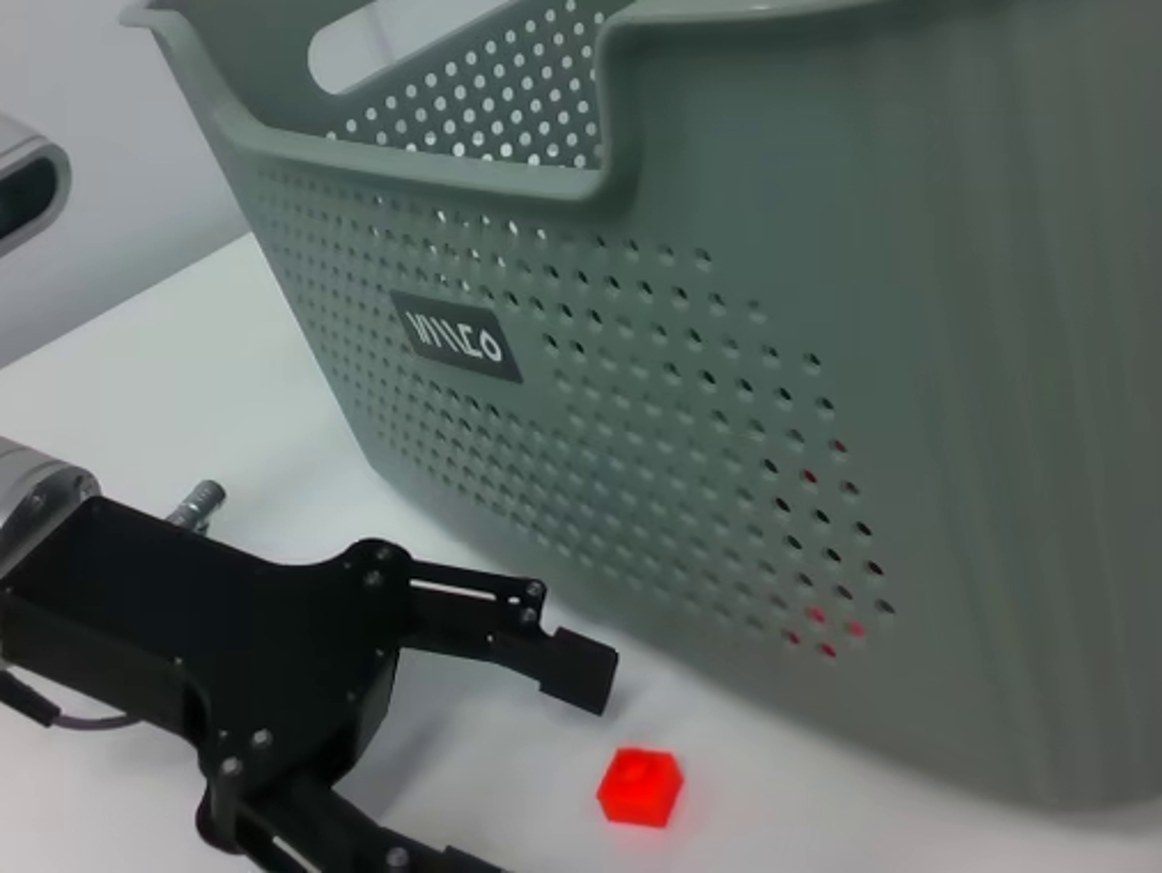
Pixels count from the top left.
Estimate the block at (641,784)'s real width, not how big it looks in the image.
2.1 centimeters

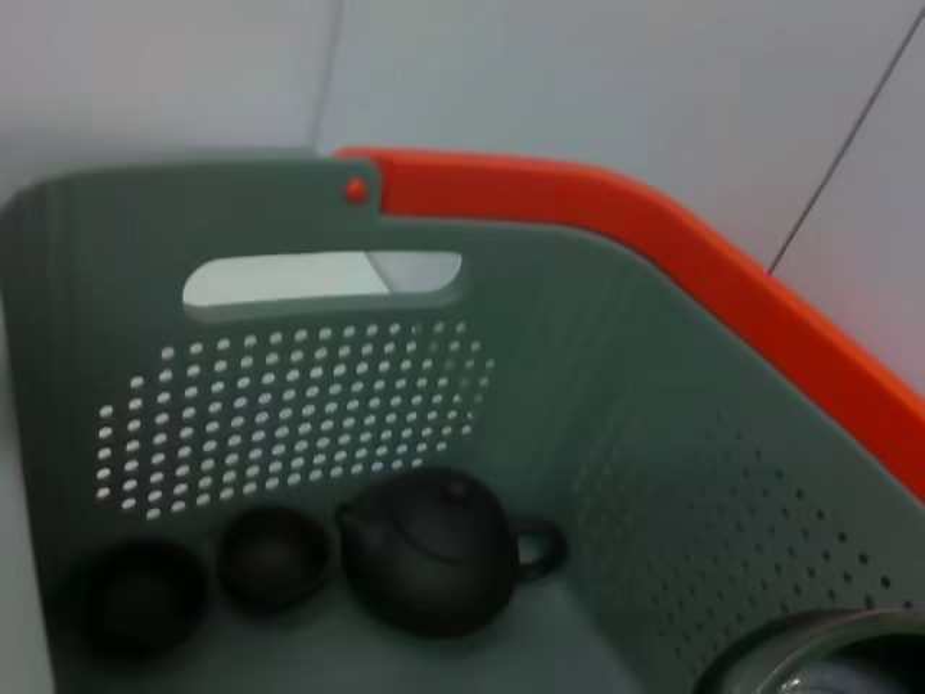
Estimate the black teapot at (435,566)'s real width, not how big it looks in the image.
7.2 centimeters

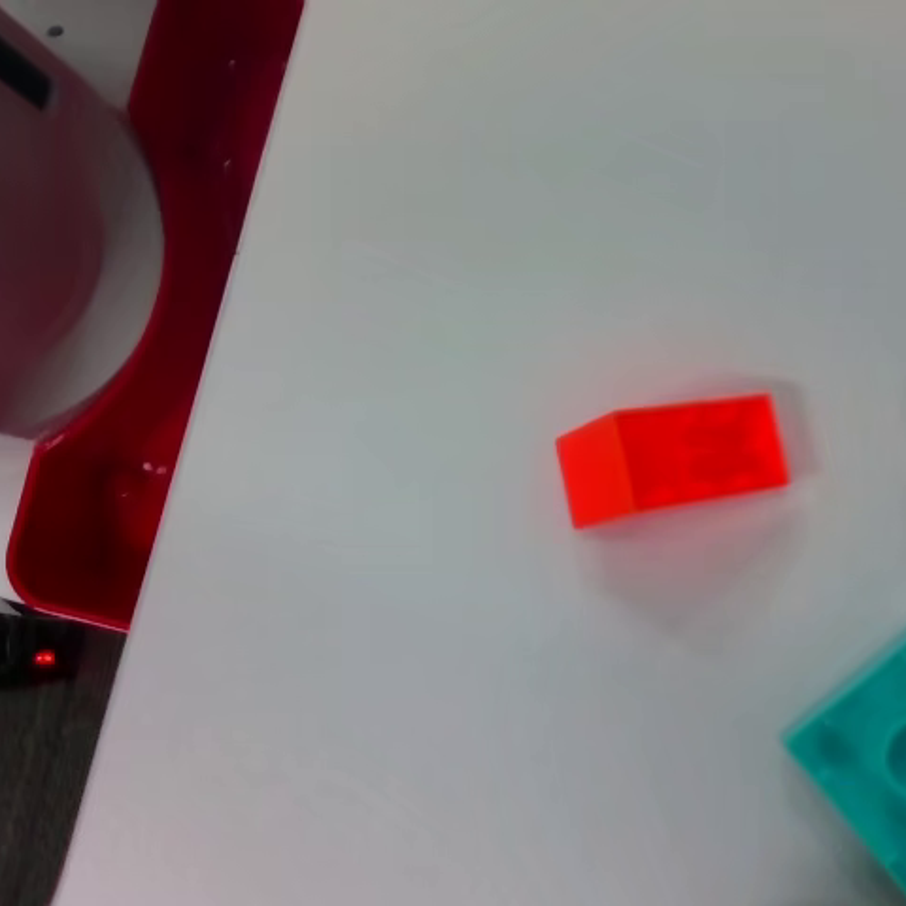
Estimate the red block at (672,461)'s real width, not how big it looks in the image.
1.6 centimeters

